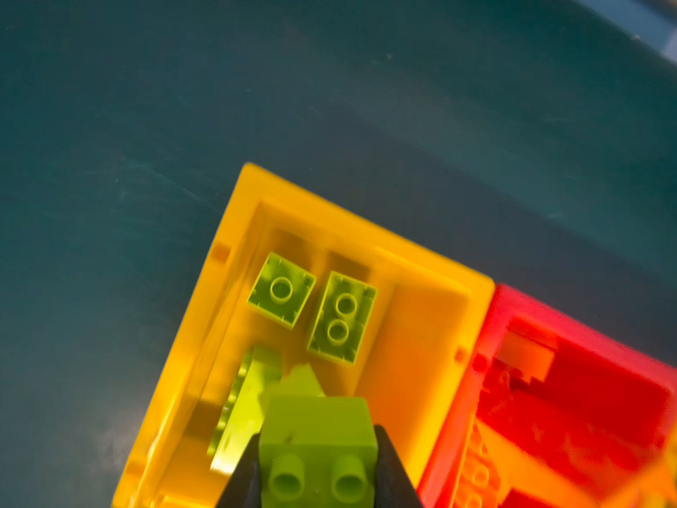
I need to know which is nearer the camera, pixel (x=277, y=430) or pixel (x=268, y=30). Tell me briefly.
Comparing how far pixel (x=277, y=430) and pixel (x=268, y=30) are from the camera, the nearer is pixel (x=277, y=430).
At what distance from the camera does pixel (x=398, y=358) appear? Tell me briefly.
Seen from the camera, pixel (x=398, y=358) lies at a depth of 16.0 centimetres.
Determine whether pixel (x=347, y=317) is positioned at a distance of less than 12 centimetres from the camera.
No
Report the point-to-point distance between pixel (x=398, y=358) and pixel (x=277, y=430). Tell me briefly.
Between pixel (x=398, y=358) and pixel (x=277, y=430), the distance is 10.1 centimetres.
